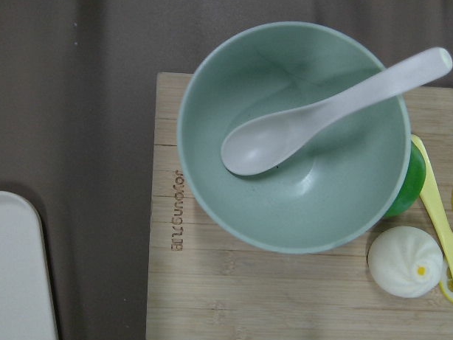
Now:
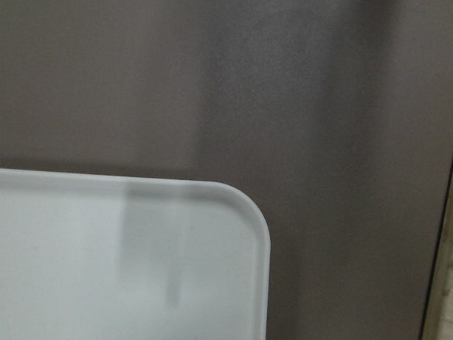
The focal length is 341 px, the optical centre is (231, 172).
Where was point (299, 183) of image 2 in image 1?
[59, 178]
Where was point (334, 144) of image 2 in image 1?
[77, 148]
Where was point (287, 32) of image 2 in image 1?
[31, 77]
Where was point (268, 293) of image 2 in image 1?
[52, 251]
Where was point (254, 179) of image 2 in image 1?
[30, 181]
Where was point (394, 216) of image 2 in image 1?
[123, 187]
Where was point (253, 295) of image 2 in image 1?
[42, 253]
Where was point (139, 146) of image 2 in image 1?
out of view
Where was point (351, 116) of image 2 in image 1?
[85, 126]
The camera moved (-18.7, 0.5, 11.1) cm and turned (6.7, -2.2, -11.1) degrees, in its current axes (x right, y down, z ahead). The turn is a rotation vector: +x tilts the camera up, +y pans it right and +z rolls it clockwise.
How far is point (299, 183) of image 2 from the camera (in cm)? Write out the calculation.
Match in image 1: (59, 178)
Lens distortion: small
With the camera's turn undone = (59, 178) rotated by (-6.7, 2.2, 11.1) degrees = (73, 186)
Shift in x = 73 - 299 = -226 px
Pixels from centre = 73 - 231 = -158 px
Depth = (focal length * move right - pixels from centre * move ahead) / shift = (341 * (-18.7) - (-158) * 11.1) / (-226) = (-6376.7 - (-1753.8)) / (-226) = -4622.9 / (-226) = 20.5 cm
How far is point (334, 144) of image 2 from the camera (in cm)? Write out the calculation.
Match in image 1: (77, 148)
Lens distortion: small
With the camera's turn undone = (77, 148) rotated by (-6.7, 2.2, 11.1) degrees = (97, 160)
Shift in x = 97 - 334 = -237 px
Pixels from centre = 97 - 231 = -134 px
Depth = (focal length * move right - pixels from centre * move ahead) / shift = (341 * (-18.7) - (-134) * 11.1) / (-237) = (-6376.7 - (-1487.4)) / (-237) = -4889.3 / (-237) = 20.6 cm
